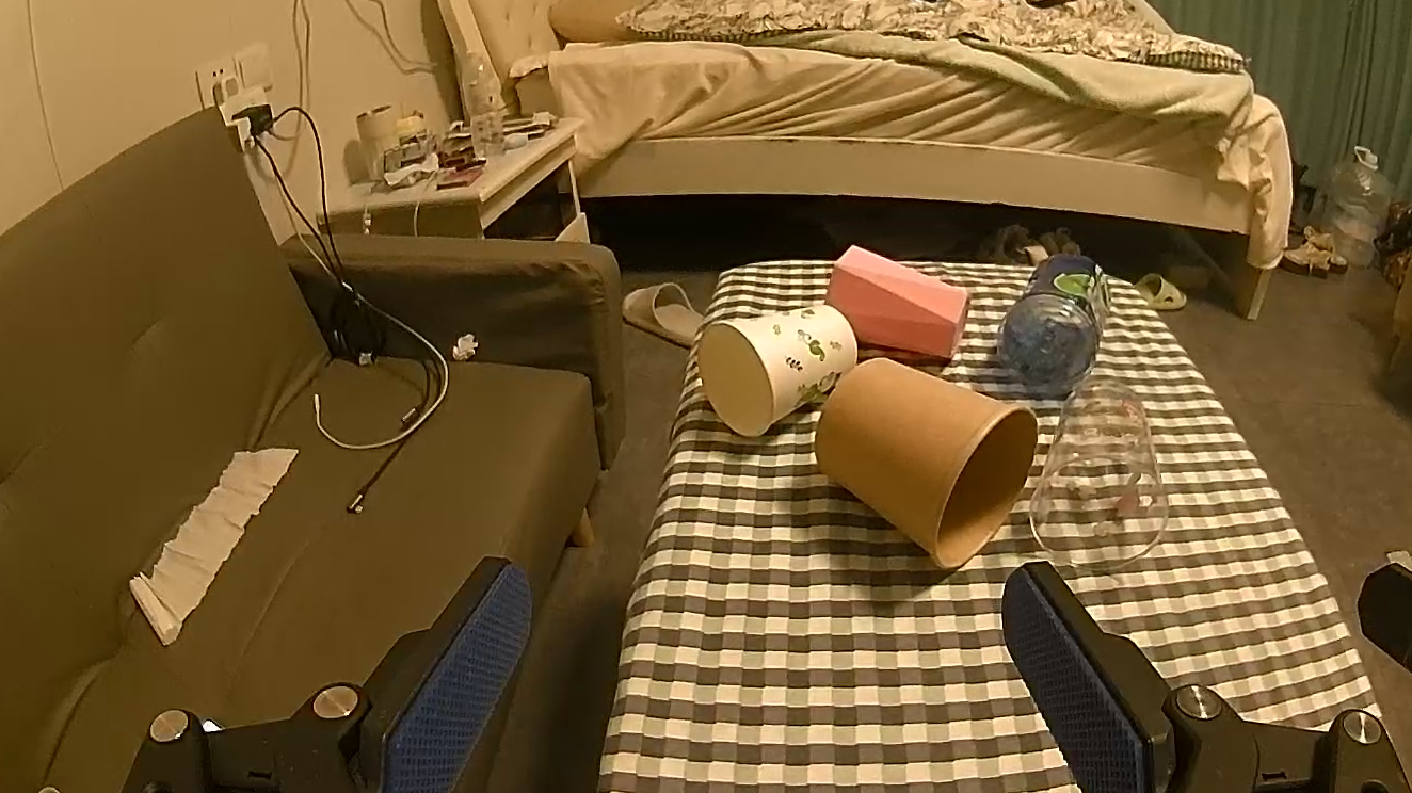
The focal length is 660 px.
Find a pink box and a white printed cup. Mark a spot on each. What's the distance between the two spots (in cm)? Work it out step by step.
Pink box: pixel (897, 302), depth ≈ 45.1 cm
White printed cup: pixel (774, 363), depth ≈ 37.3 cm
Offset across the image ≈ 9.9 cm
Depth offset = 45.1 − 37.3 = 7.8 cm
Distance = √(offset across the image² + depth offset²) = √(9.9² + 7.8²) = 12.6 cm
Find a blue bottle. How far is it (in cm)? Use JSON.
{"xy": [1052, 326], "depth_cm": 41.3}
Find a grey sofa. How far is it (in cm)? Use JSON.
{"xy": [363, 575], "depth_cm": 56.6}
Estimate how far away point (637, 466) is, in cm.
112.6
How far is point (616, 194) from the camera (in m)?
1.51
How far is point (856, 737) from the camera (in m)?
0.25
